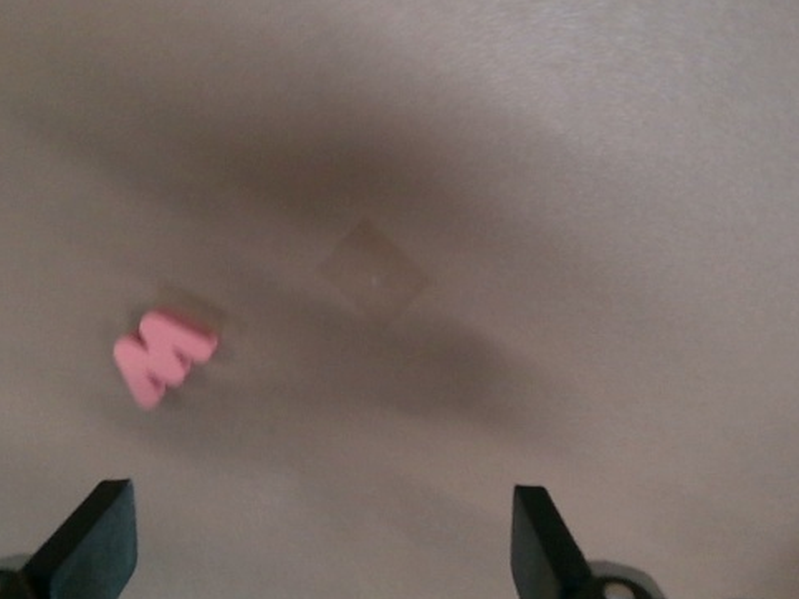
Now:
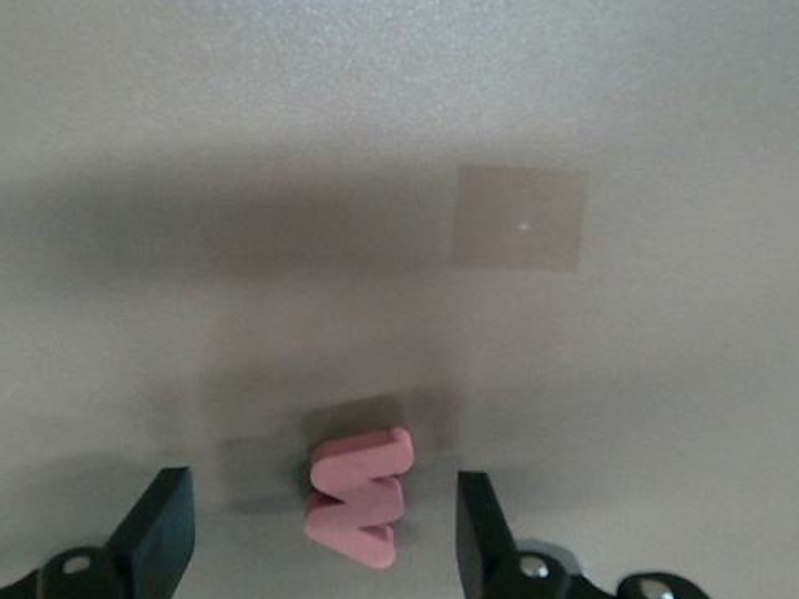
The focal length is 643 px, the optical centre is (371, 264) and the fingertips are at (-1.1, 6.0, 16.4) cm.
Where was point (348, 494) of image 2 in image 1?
[154, 348]
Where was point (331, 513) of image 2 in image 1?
[136, 351]
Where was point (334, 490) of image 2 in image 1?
[148, 339]
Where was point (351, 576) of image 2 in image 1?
[120, 398]
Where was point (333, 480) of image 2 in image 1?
[151, 333]
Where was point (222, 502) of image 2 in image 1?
[86, 298]
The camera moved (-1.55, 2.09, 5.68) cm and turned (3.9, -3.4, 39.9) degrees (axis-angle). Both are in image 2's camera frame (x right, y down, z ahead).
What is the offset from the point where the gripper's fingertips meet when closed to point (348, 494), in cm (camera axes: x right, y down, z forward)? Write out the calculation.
Match in image 1: (154, 348)
Lens distortion: small
With the camera's turn undone = (154, 348) rotated by (-3.9, 3.4, -39.9) degrees = (308, 496)
Disparity in x = 308 − 348 = -40 px
Pixels from centre = 308 − 371 = -63 px
Depth = (focal length × move right − pixels from centre × move ahead) ÷ disparity = (643 × (-1.55) − (-63) × 5.68) ÷ (-40) = (-996.65 − (-357.84)) ÷ (-40) = -638.81 ÷ (-40) = 16.0 cm
Right of the camera = (x − centre x) × depth ÷ focal length = (348 − 371) × 16.0 ÷ 643 = -0.6 cm
Down from the camera = (y − centre y) × depth ÷ focal length = (494 − 264) × 16.0 ÷ 643 = 5.7 cm
Offset = (right, down, depth) − fingertips = (-0.6, 5.7, 16.0) − (-1.1, 6.0, 16.4) = (0.5, -0.3, -0.4) cm
Between the fingers? yes
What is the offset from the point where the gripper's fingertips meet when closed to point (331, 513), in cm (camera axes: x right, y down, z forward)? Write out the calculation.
Match in image 1: (136, 351)
Lens distortion: small
With the camera's turn undone = (136, 351) rotated by (-3.9, 3.4, -39.9) degrees = (296, 510)
Disparity in x = 296 − 331 = -35 px
Pixels from centre = 296 − 371 = -75 px
Depth = (focal length × move right − pixels from centre × move ahead) ÷ disparity = (643 × (-1.55) − (-75) × 5.68) ÷ (-35) = (-996.65 − (-426)) ÷ (-35) = -570.65 ÷ (-35) = 16.3 cm
Right of the camera = (x − centre x) × depth ÷ focal length = (331 − 371) × 16.3 ÷ 643 = -1.0 cm
Down from the camera = (y − centre y) × depth ÷ focal length = (513 − 264) × 16.3 ÷ 643 = 6.3 cm
Offset = (right, down, depth) − fingertips = (-1.0, 6.3, 16.3) − (-1.1, 6.0, 16.4) = (0.1, 0.3, -0.1) cm
Between the fingers? yes
